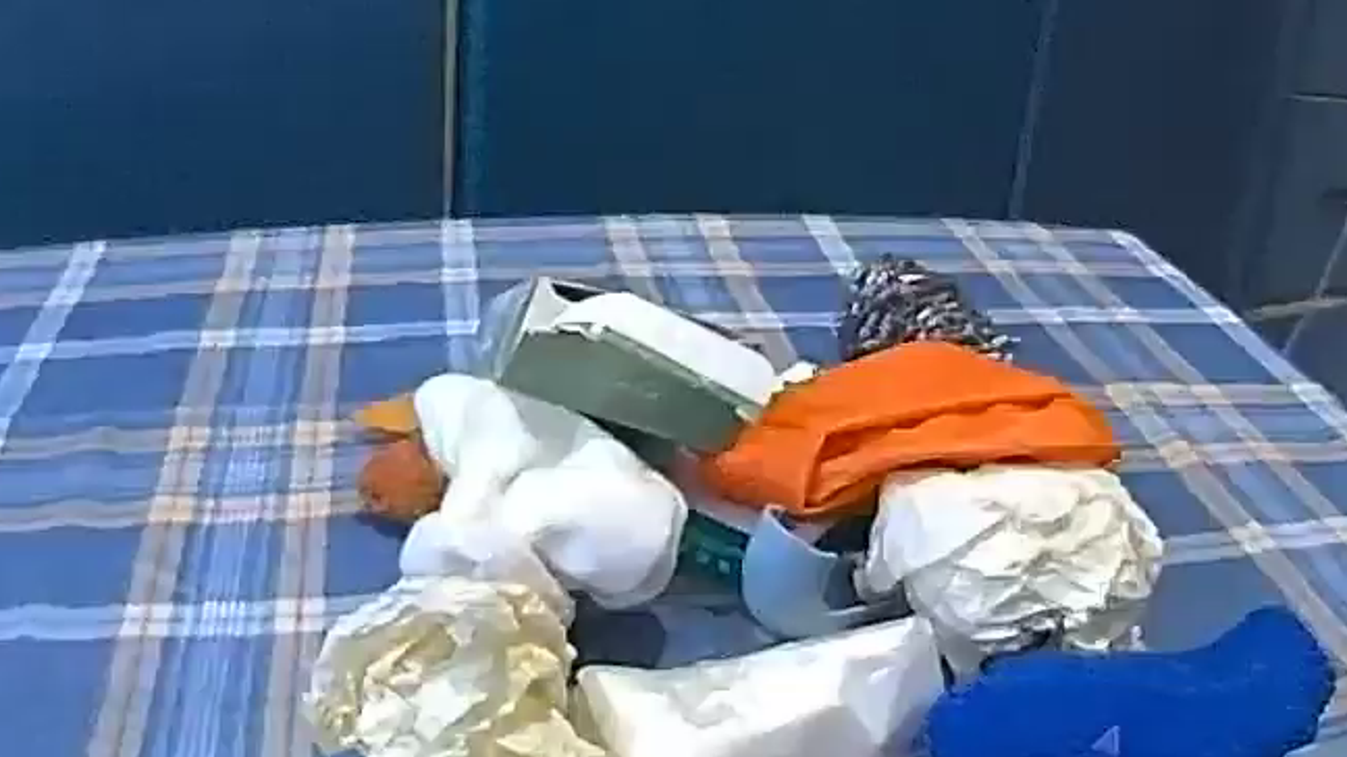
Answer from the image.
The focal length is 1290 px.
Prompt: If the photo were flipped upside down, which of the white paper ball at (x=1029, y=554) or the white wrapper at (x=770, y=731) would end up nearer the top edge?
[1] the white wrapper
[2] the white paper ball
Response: [1] the white wrapper

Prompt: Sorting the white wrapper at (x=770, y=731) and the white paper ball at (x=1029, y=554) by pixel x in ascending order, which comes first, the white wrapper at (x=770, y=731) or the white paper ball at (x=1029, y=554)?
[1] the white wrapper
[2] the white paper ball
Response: [1] the white wrapper

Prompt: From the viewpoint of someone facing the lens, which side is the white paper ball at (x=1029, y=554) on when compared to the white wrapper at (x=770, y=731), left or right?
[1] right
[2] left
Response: [2] left

